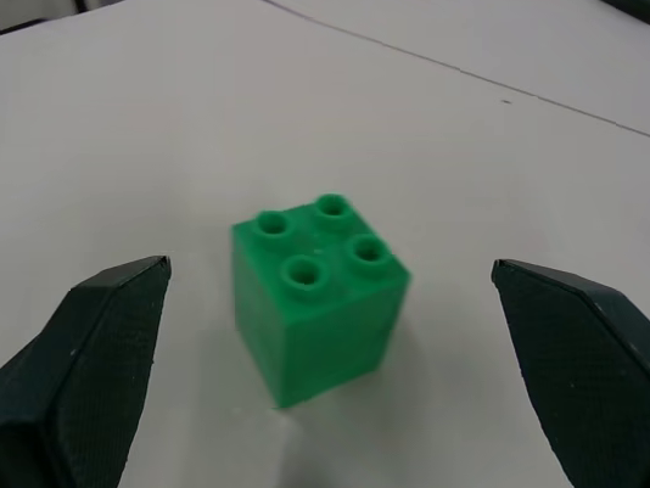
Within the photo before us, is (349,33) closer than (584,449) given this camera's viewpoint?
No

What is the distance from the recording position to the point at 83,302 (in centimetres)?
7.0

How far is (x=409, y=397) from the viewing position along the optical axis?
125 mm

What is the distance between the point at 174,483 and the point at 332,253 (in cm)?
6.1

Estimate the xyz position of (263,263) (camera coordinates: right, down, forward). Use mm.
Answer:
(-14, 4, 111)

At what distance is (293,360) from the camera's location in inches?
4.26

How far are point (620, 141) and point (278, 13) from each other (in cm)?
21.6

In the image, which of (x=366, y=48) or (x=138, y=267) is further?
(x=366, y=48)

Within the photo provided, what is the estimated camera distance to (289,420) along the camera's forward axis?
12.0cm

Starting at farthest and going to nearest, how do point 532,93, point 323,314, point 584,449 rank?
point 532,93 → point 323,314 → point 584,449

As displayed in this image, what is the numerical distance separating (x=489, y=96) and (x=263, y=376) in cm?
19.6

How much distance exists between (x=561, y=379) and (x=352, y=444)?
2.21 inches

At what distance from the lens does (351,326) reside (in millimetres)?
111

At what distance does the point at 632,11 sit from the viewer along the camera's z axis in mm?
362

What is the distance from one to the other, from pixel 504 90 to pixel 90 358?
0.25 meters

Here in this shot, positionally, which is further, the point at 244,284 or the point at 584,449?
the point at 244,284

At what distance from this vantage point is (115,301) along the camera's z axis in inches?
2.84

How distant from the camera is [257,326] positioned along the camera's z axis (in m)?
0.12

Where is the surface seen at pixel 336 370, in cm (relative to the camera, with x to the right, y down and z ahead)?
(0.3, 3.2, 12.1)

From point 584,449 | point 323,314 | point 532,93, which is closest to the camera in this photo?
point 584,449

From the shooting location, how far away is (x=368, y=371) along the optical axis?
130 mm

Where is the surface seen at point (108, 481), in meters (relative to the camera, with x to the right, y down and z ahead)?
(-0.031, 0.034, 0.067)
